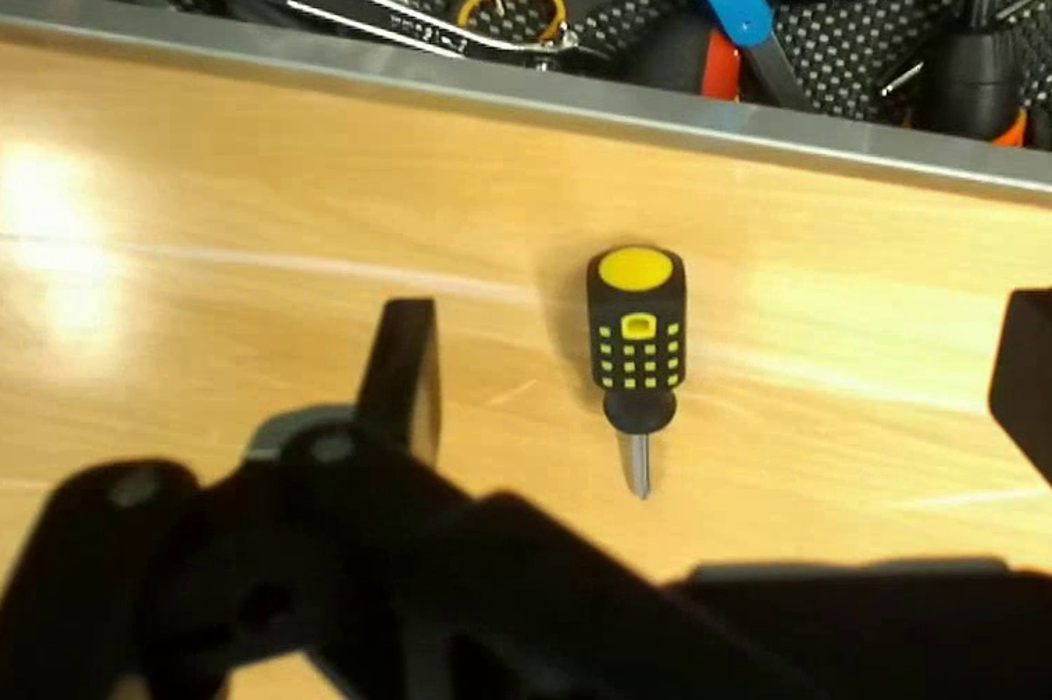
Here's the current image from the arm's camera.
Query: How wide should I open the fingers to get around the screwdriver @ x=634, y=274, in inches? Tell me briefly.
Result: A gripper closing on the screwdriver @ x=634, y=274 needs an opening of about 1.2 in.
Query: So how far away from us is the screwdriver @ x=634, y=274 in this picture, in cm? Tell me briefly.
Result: The camera sees the screwdriver @ x=634, y=274 at a depth of 32.8 cm.
